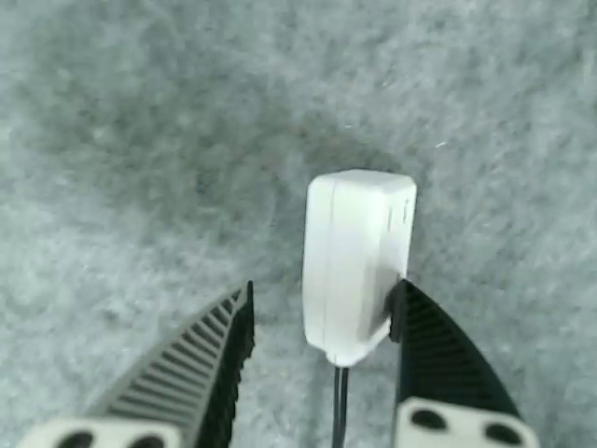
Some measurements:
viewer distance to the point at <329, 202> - 11 cm
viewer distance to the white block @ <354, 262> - 11 cm
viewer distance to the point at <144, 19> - 12 cm
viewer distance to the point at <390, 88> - 12 cm
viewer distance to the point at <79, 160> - 13 cm
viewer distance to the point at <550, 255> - 14 cm
